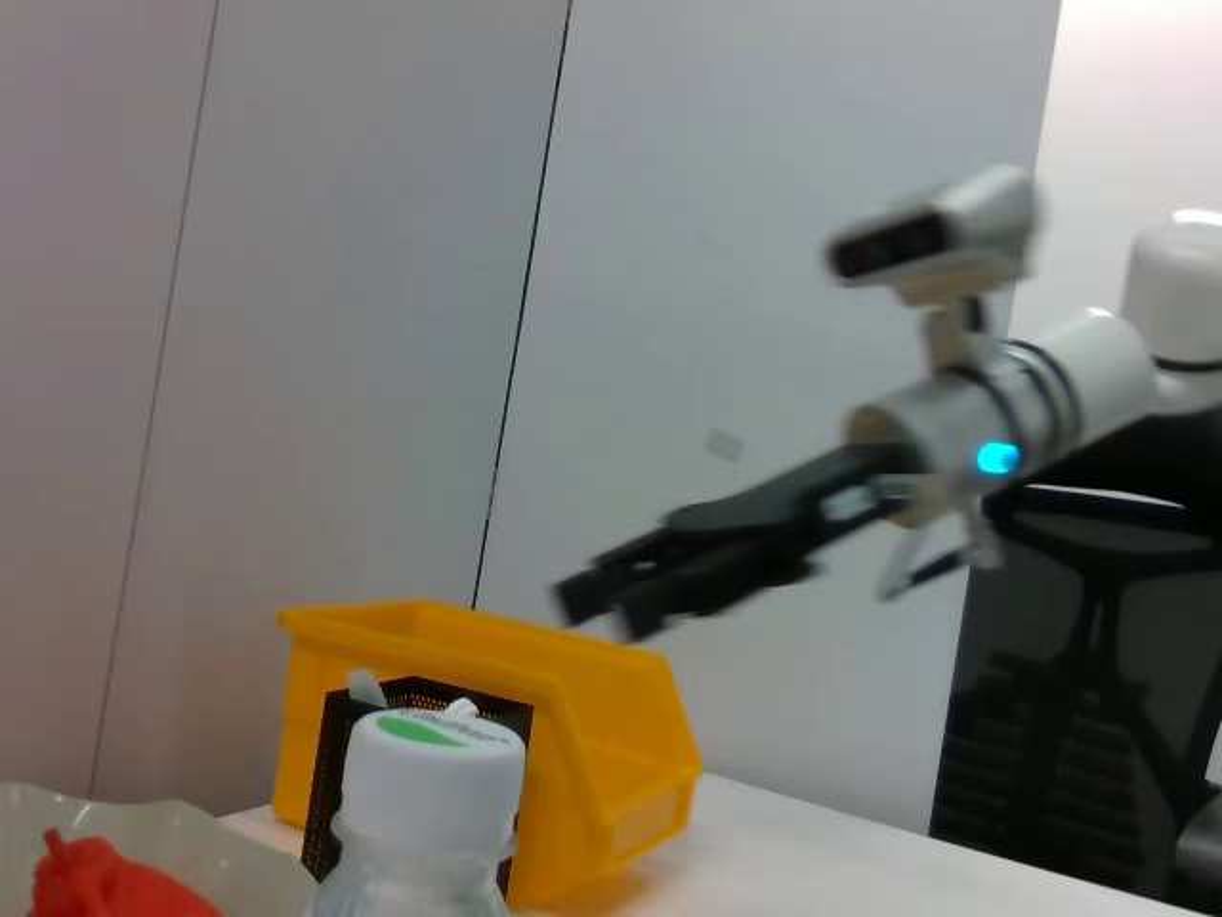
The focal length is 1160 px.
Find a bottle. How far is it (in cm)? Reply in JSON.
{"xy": [422, 826], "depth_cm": 19.7}
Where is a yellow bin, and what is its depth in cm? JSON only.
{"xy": [613, 759], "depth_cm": 68.9}
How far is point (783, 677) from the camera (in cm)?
90.9
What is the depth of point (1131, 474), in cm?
169.3
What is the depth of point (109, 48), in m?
0.58
